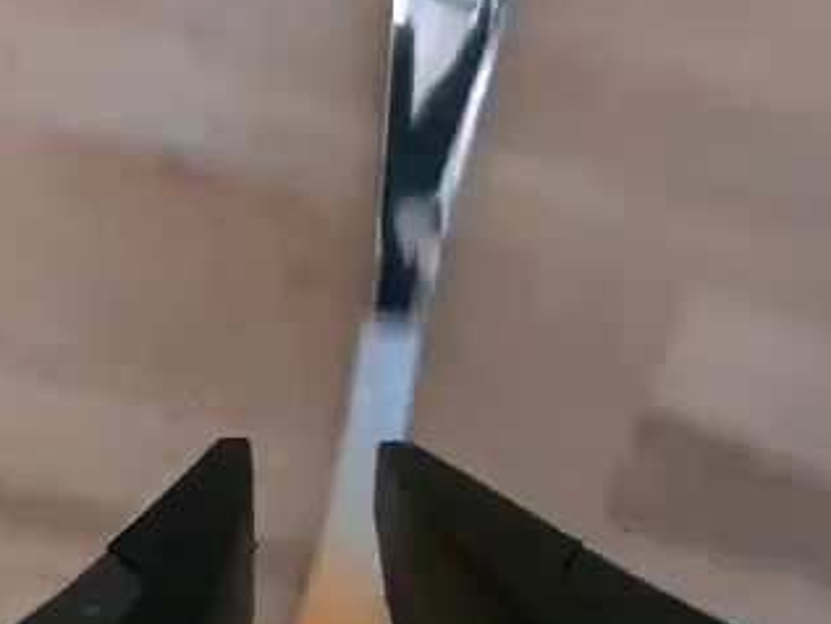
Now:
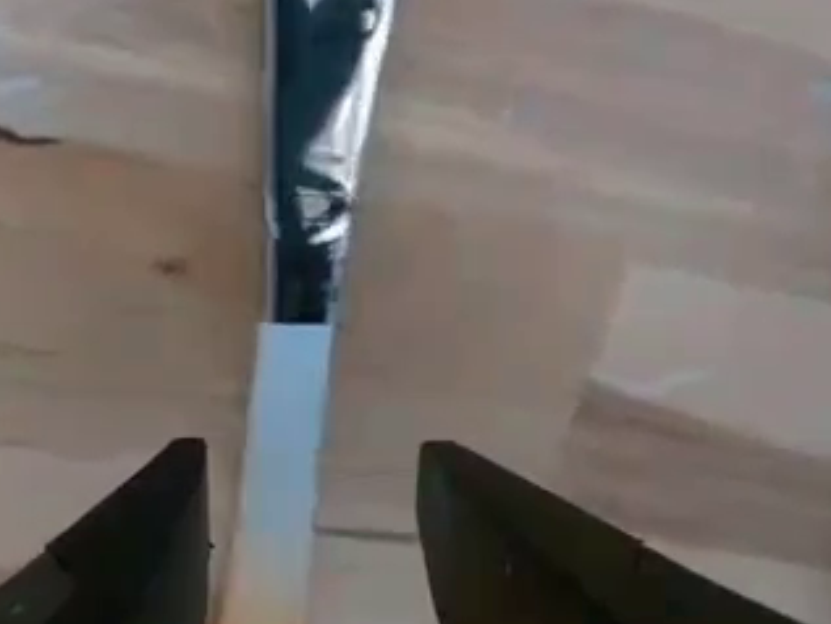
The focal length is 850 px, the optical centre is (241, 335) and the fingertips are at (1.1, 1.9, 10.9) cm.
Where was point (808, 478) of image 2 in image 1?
out of view
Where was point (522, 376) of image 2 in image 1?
[589, 398]
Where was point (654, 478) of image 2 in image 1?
[710, 500]
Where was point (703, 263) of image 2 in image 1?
[757, 303]
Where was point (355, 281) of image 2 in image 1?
[446, 304]
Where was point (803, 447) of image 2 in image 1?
out of view
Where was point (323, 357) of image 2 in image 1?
[410, 365]
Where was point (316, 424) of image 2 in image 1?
[402, 421]
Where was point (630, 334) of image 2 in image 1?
[690, 365]
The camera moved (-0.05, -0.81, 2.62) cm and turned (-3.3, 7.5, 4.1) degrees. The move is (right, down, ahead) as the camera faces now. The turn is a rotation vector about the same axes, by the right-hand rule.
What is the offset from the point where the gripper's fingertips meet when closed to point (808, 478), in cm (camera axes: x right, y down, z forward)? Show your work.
In image 1: out of view, so can't triangulate
Estimated depth ≈ 13.3 cm
Right of the camera = (x - centre x) * depth / focal length = (808 - 241) * 13.3 / 850 = 8.9 cm
Down from the camera = (y - centre y) * depth / focal length = (478 - 335) * 13.3 / 850 = 2.2 cm
From the fingertips = (right, down, depth) - fingertips = (8.9, 2.2, 13.3) - (1.1, 1.9, 10.9) = (7.8, 0.3, 2.4) cm
Would the fingertips close on that exact spot? no
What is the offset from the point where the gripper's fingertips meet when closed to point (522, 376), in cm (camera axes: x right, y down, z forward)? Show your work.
In image 1: (589, 398)
Lens distortion: small
Corrected for the turn = (589, 398) rotated by (3.3, -7.5, -4.1) degrees = (466, 327)
Parallax in x = 466 - 522 = -56 px
Pixels from centre = 466 - 241 = 225 px
Depth = (focal length * move right - pixels from centre * move ahead) / parallax = (850 * (-0.05) - 225 * 2.62) / (-56) = (-42.5 - 589.5) / (-56) = -632 / (-56) = 11.3 cm
Right of the camera = (x - centre x) * depth / focal length = (522 - 241) * 11.3 / 850 = 3.7 cm
Down from the camera = (y - centre y) * depth / focal length = (376 - 335) * 11.3 / 850 = 0.5 cm
From the fingertips = (right, down, depth) - fingertips = (3.7, 0.5, 11.3) - (1.1, 1.9, 10.9) = (2.6, -1.4, 0.4) cm
Would the fingertips close on that exact spot? maybe
